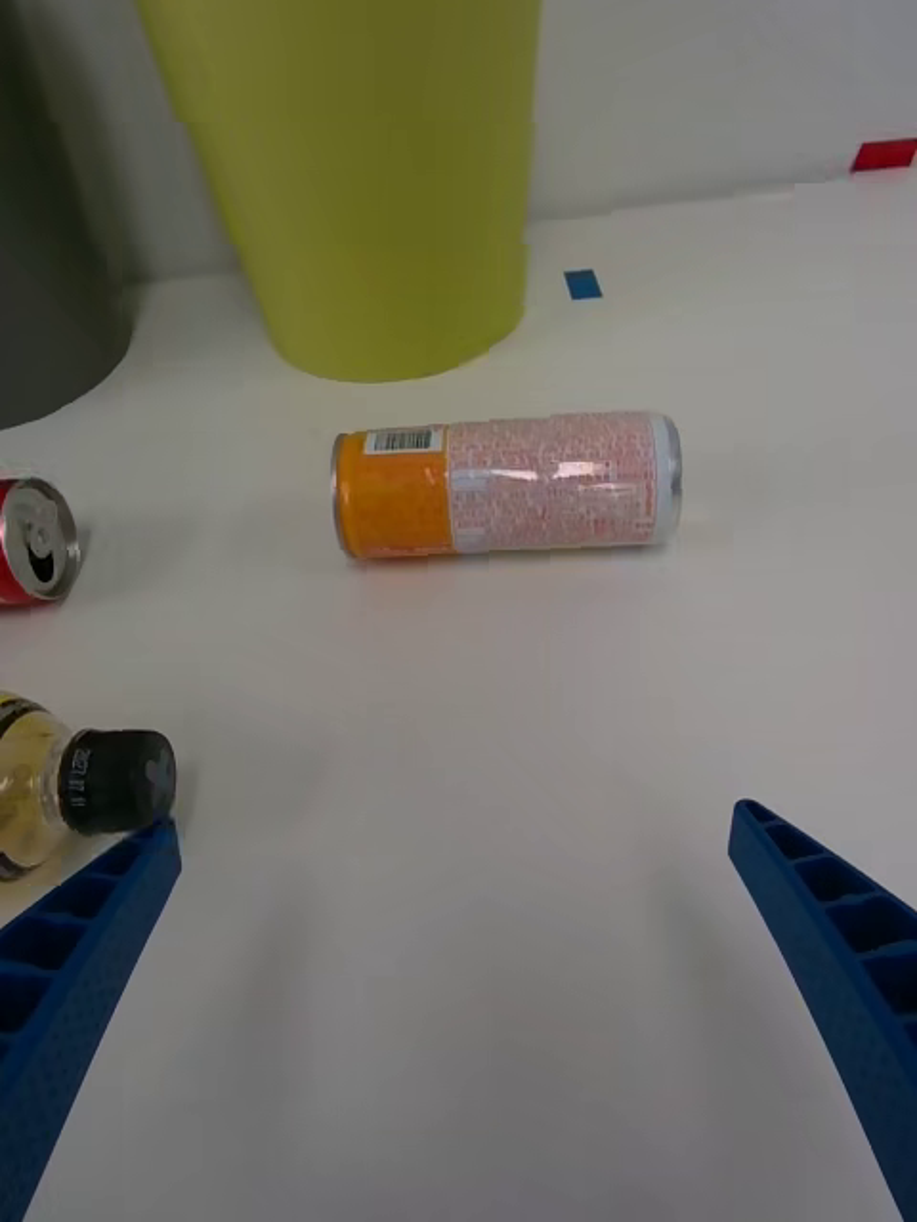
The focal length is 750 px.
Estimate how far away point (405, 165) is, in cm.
33.6
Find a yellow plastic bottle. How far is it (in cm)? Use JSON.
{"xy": [29, 791], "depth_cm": 21.6}
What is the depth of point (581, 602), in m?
0.30
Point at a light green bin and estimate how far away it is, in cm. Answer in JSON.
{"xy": [354, 172], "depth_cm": 33.4}
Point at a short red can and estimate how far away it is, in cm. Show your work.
Position in the image: (33, 539)
Endpoints: (41, 480), (41, 604)
Apparent size = 604 - 480 = 124 px
Actual size ≈ 5.3 cm
Distance = focal length · actual size / apparent size = 750 · 5.3 / 124 = 32.1 cm
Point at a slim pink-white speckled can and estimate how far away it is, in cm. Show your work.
Position in the image: (509, 485)
Endpoints: (335, 494), (681, 478)
Apparent size = √((681 - 335)² + (494 - 478)²) = 346 px
Actual size ≈ 13.1 cm
Distance = focal length · actual size / apparent size = 750 · 13.1 / 346 = 28.4 cm
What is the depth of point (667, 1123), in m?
0.18
